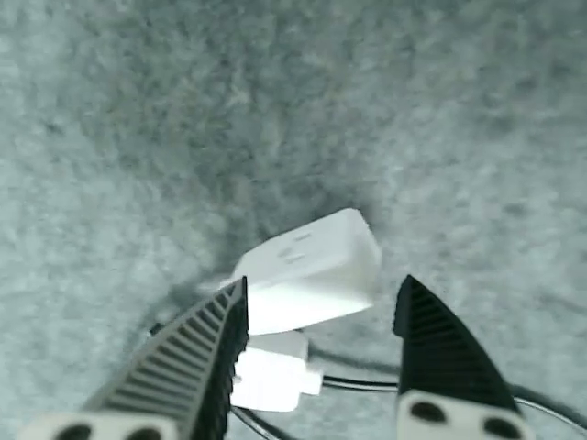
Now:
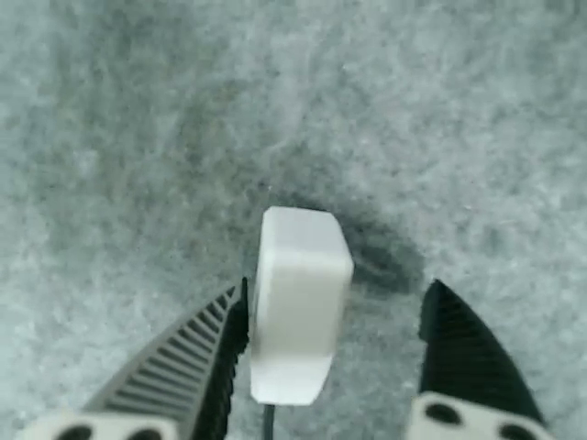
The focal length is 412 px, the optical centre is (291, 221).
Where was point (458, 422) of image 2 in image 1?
on the gripper
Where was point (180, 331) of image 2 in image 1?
on the gripper
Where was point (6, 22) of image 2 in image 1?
out of view
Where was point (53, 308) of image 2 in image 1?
out of view
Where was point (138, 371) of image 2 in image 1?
on the gripper
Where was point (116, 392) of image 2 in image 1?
on the gripper
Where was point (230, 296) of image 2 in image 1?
on the gripper
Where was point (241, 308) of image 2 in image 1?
on the gripper
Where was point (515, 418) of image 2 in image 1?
on the gripper
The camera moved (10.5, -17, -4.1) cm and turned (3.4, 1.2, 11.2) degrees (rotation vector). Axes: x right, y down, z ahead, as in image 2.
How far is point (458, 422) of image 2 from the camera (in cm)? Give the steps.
In image 1: it moves with the camera, so can't triangulate
Estimated depth ≈ 7.2 cm
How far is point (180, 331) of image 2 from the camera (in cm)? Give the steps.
In image 1: it moves with the camera, so can't triangulate
Estimated depth ≈ 9.9 cm
